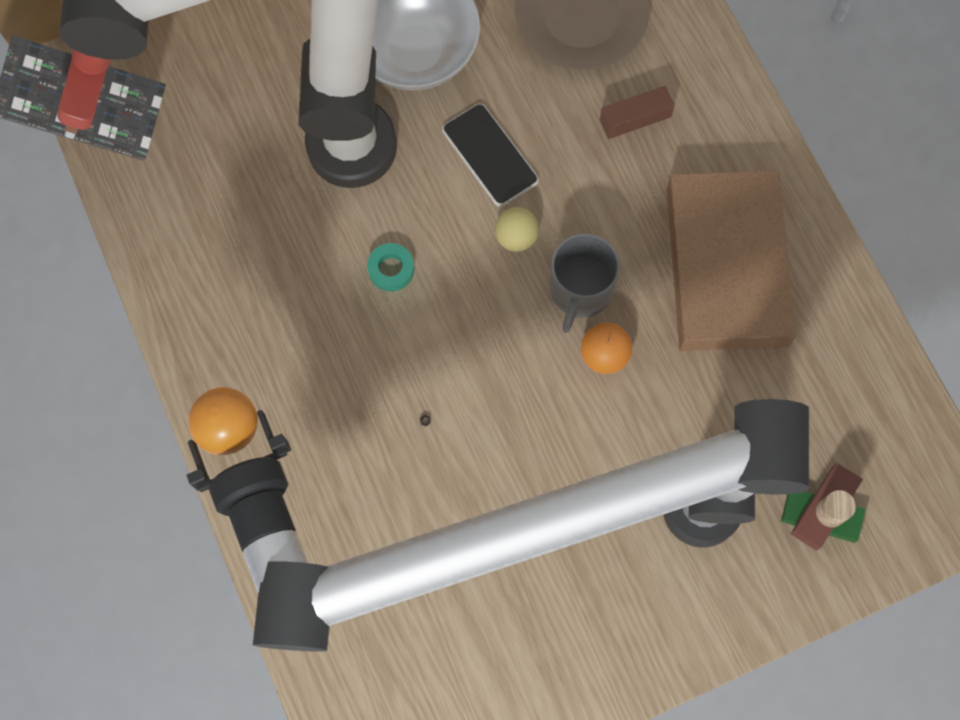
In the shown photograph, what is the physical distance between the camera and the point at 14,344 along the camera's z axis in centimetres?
275.0

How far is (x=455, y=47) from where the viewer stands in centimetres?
184.8

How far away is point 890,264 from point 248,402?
5.766 ft

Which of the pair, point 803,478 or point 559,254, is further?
point 559,254

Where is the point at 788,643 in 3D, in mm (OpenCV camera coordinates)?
(370, 340, 1631)

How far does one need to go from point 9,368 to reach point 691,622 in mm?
1655

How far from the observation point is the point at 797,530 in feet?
5.317

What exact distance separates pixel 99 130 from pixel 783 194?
88.1 cm

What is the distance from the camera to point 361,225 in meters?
1.790

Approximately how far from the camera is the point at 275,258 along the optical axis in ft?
5.838

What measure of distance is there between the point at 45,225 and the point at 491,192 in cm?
138.1

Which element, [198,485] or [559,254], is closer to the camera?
[198,485]

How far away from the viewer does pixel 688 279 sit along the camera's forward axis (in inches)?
67.38

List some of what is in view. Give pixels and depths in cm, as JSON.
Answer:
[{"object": "block", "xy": [809, 518], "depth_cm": 162.4}]

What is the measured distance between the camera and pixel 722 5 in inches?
73.71

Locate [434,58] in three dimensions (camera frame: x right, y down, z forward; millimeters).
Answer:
(-63, -410, 1852)

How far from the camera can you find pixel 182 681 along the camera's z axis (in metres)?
2.559
